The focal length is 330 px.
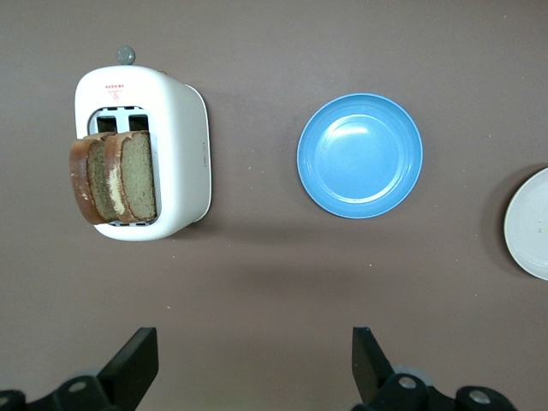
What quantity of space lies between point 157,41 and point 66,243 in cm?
40.1

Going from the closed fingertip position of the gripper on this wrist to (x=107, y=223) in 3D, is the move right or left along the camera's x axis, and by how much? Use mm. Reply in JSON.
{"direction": "left", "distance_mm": 193}

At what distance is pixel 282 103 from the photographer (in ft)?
1.792

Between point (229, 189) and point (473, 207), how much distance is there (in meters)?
0.413

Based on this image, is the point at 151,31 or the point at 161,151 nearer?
the point at 161,151

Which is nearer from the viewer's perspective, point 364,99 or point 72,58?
point 364,99

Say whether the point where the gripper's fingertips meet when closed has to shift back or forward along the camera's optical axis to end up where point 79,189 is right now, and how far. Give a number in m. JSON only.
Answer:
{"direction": "forward", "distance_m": 0.192}

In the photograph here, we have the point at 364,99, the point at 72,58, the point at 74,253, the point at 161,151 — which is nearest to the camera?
the point at 161,151

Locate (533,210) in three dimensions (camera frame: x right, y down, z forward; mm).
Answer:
(418, 1, 537)

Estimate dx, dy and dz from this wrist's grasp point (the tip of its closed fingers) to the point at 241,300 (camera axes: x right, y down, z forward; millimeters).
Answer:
(-54, 107, 447)

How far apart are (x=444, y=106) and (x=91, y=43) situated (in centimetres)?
59.2

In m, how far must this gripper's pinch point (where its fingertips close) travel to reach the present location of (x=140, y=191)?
0.287

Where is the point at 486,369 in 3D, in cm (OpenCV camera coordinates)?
(38.4, 29.3, 60.1)

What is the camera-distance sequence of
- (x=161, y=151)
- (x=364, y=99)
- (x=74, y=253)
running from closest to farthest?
(x=161, y=151) → (x=364, y=99) → (x=74, y=253)

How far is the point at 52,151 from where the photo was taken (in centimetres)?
58.8

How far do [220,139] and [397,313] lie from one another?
439mm

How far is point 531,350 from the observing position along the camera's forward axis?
0.590 meters

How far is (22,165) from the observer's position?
0.597 meters

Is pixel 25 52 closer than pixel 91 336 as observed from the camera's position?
Yes

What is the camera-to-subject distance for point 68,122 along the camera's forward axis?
1.894 feet

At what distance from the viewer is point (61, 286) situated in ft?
2.077

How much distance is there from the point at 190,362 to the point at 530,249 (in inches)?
25.26

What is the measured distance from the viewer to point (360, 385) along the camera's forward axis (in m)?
0.131

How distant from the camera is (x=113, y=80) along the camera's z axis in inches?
15.69

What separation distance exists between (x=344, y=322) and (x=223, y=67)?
49.1cm

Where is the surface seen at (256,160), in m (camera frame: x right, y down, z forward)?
(-0.034, -0.083, 0.565)

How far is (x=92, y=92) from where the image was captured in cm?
40.3
